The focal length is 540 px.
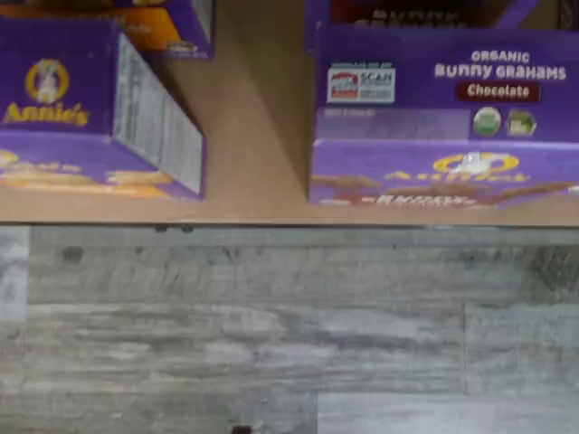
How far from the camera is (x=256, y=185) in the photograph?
15.94 inches

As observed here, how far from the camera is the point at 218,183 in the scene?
1.328 ft

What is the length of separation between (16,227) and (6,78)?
30.2 cm

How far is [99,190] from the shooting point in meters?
0.34

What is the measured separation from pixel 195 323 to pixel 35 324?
135 mm

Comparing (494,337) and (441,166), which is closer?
(441,166)

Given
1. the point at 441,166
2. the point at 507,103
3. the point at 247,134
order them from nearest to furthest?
the point at 507,103 < the point at 441,166 < the point at 247,134

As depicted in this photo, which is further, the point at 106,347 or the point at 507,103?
the point at 106,347

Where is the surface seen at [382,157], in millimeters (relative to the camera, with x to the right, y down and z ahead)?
(35, -29, 227)

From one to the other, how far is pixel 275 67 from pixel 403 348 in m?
0.25

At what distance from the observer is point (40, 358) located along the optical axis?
0.46 m

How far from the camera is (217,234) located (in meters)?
0.47

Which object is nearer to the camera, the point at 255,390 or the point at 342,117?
the point at 342,117

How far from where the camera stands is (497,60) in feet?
0.67

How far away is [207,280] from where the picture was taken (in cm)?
46.7

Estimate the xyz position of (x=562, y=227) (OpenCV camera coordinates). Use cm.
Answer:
(21.7, 0.0, 44.9)

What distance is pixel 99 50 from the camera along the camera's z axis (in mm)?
207

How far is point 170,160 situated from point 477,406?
329 mm

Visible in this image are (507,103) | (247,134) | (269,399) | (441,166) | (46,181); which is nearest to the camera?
(507,103)

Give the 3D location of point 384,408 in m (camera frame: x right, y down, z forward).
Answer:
(0.072, 0.151, 0.458)

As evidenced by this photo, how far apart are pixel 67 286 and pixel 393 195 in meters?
0.30

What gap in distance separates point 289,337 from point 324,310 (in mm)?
38

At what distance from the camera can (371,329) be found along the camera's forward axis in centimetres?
46.3
